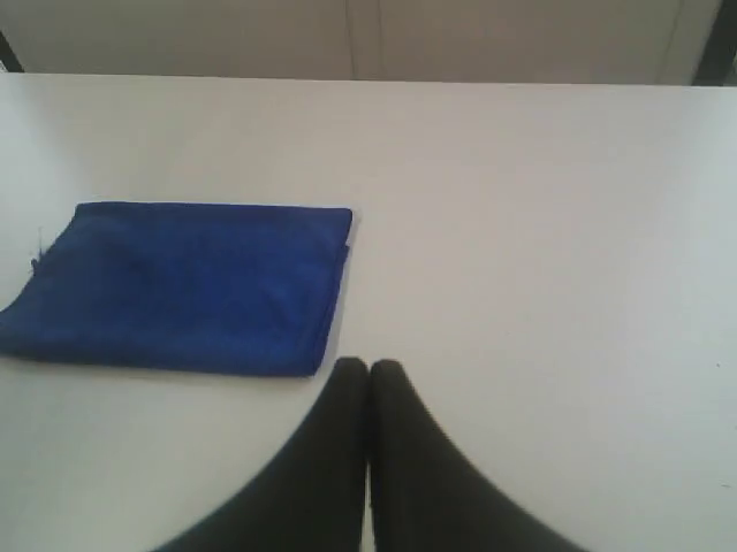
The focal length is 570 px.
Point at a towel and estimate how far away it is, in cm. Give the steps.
Pixel: (183, 286)
Opposite edges: (26, 283), (342, 293)
Span in the image = sqrt((342 - 26)^2 + (293 - 283)^2) = 316 px
Physical span: about 30.6 cm
Depth = focal length * physical span / span in the image = 570 * 30.6 / 316 = 55.2 cm
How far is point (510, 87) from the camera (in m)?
0.709
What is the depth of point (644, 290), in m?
0.483
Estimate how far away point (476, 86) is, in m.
0.719
